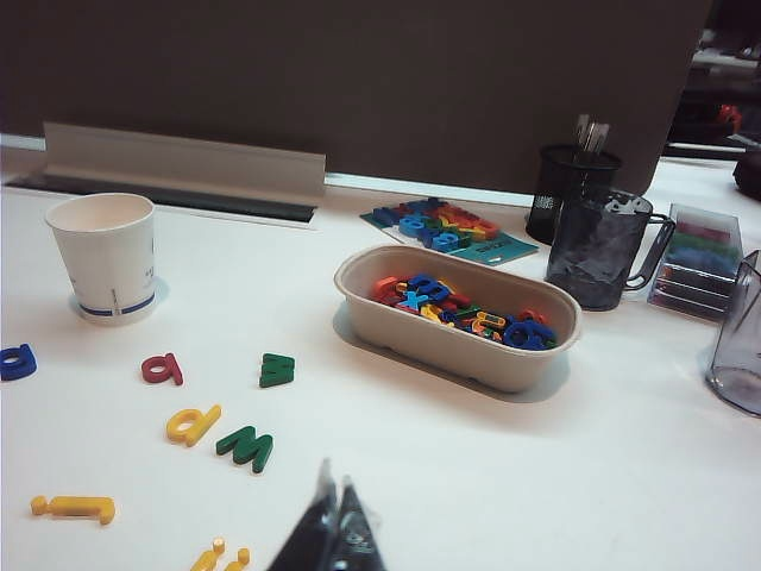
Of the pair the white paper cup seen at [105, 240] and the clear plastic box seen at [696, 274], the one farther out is the clear plastic box.
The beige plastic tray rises four centimetres from the table.
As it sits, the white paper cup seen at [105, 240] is nine centimetres tall.
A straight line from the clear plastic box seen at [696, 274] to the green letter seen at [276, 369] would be forty centimetres long.
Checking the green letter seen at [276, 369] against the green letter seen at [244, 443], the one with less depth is the green letter seen at [244, 443].
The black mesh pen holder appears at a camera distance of sixty centimetres.
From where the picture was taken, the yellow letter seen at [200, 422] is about thirty-three centimetres away.
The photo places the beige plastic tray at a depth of thirty-seven centimetres.
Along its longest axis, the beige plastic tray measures eighteen centimetres.
